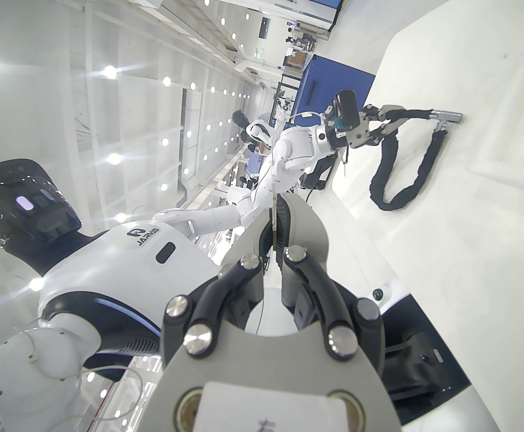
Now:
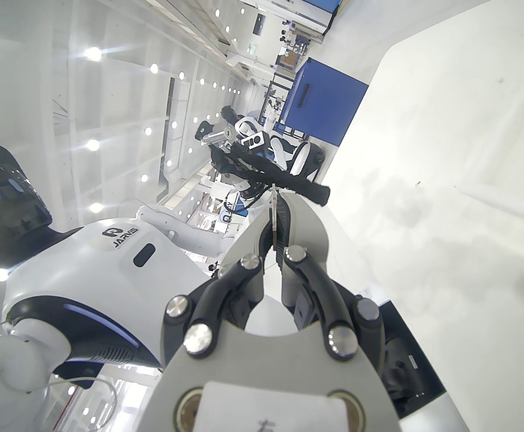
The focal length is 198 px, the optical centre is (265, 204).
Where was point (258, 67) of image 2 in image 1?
[266, 70]
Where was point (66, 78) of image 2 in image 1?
[86, 97]
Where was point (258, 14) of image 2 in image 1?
[263, 18]
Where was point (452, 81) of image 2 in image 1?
[457, 63]
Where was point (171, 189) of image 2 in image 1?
[190, 196]
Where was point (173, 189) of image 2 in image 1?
[191, 196]
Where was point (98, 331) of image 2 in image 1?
[126, 323]
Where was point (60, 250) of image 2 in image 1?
[90, 250]
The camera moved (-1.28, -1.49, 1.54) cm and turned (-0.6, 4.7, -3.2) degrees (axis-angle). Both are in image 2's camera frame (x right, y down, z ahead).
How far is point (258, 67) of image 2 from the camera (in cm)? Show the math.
Same point in image 1: (266, 70)
Lens distortion: small
Corrected for the turn = (266, 70) rotated by (0.6, -4.7, 3.2) degrees = (257, 67)
Shift in x = 257 - 258 = -1 px, too small to triangulate
Depth by eye ≈ 620.0 cm
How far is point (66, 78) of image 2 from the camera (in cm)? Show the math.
Same point in image 1: (86, 97)
Lens distortion: too large to triangulate
Depth by eye ≈ 266.8 cm
